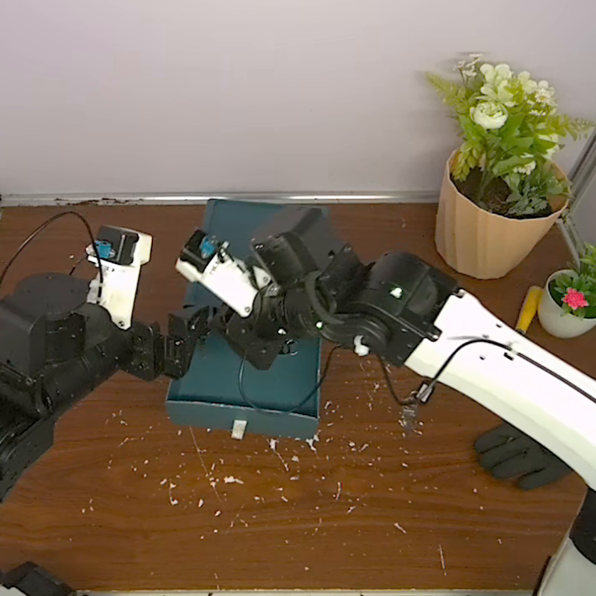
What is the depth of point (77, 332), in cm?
48.8
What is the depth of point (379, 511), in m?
0.852
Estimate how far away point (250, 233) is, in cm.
53.3
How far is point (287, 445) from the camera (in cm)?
90.8
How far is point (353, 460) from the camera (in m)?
0.896
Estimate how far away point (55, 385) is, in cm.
50.7
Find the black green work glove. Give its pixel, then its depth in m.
(504, 445), 0.894 m
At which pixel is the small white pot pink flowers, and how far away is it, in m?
(571, 306), 0.932 m
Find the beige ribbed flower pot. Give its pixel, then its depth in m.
(476, 242), 1.016 m
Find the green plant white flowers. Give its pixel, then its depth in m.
(512, 124), 0.914 m
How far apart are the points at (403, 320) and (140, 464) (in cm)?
57.5
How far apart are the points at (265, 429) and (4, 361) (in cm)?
35.9
